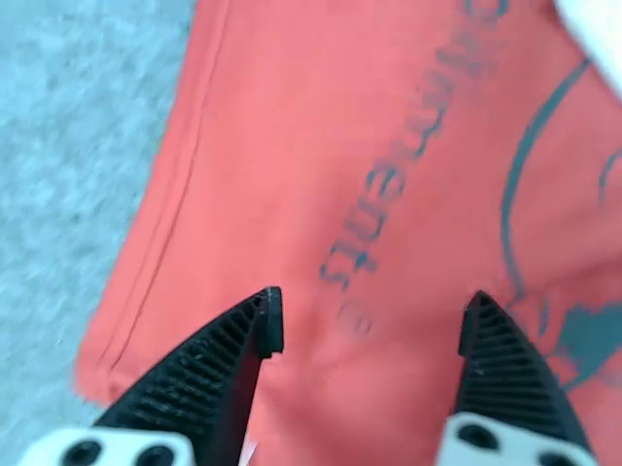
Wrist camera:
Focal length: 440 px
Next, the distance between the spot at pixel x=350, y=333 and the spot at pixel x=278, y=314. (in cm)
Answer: 6.0
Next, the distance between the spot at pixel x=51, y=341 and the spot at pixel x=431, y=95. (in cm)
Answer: 18.9
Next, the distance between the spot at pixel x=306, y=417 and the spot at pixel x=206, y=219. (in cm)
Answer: 9.5
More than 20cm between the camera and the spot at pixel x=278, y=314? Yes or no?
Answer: No.
